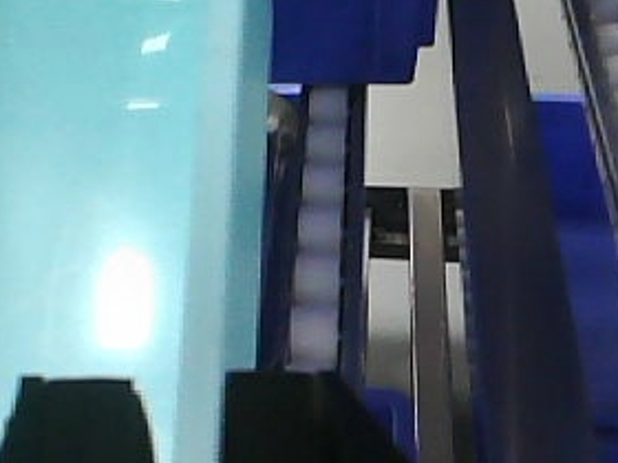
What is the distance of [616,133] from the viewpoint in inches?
24.47

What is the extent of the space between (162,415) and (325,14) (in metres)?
0.42

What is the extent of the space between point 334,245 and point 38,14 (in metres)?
0.34

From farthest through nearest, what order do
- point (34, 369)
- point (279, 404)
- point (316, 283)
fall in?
1. point (316, 283)
2. point (34, 369)
3. point (279, 404)

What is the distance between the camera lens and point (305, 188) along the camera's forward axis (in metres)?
0.59

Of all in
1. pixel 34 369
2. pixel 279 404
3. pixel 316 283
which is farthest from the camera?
pixel 316 283

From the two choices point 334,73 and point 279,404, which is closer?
point 279,404

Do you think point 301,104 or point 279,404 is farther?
point 301,104

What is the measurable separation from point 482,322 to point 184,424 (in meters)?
0.43

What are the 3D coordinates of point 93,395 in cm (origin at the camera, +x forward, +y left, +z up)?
(10.7, 2.1, -1.6)

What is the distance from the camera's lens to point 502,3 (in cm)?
76.4

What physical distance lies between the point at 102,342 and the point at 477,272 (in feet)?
1.21

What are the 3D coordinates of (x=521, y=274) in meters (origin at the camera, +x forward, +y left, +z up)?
(0.539, -0.100, -0.020)

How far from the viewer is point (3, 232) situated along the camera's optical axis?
0.21 meters

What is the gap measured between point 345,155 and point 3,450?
1.680ft

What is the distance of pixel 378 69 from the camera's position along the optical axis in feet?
2.07

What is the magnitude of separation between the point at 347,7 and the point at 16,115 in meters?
0.40

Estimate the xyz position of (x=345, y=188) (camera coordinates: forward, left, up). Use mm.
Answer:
(591, -19, 23)

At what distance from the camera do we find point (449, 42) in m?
0.69

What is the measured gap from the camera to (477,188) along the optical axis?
0.62m

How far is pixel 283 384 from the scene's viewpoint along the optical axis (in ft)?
0.37

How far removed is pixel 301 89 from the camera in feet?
2.11
